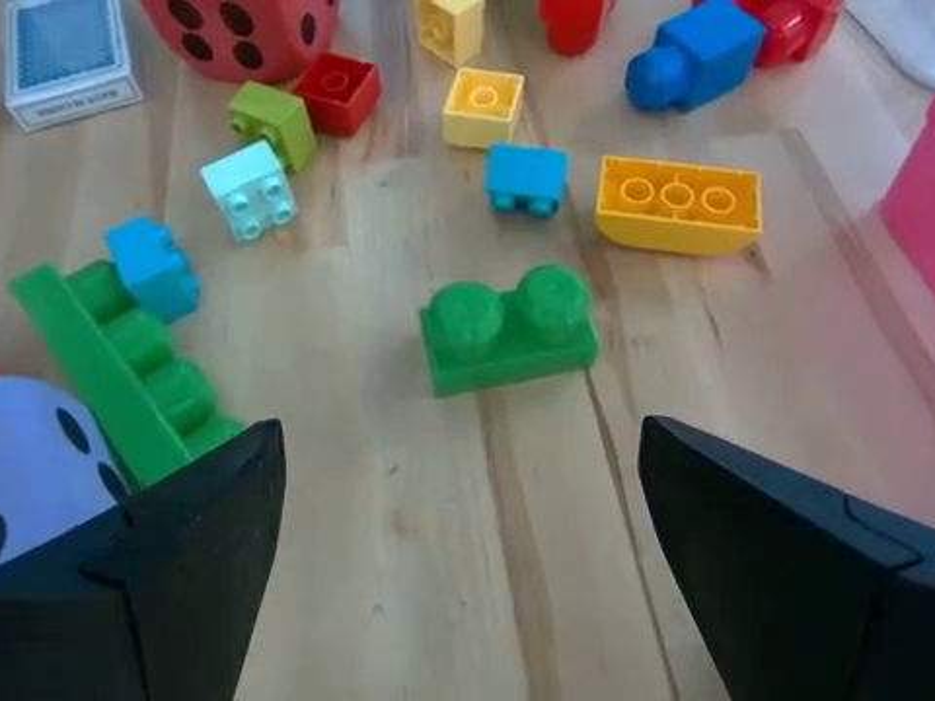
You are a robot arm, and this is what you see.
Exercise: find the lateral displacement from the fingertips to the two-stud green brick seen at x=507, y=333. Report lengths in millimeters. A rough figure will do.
right by 21
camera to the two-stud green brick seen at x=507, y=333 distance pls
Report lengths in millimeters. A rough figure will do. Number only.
231
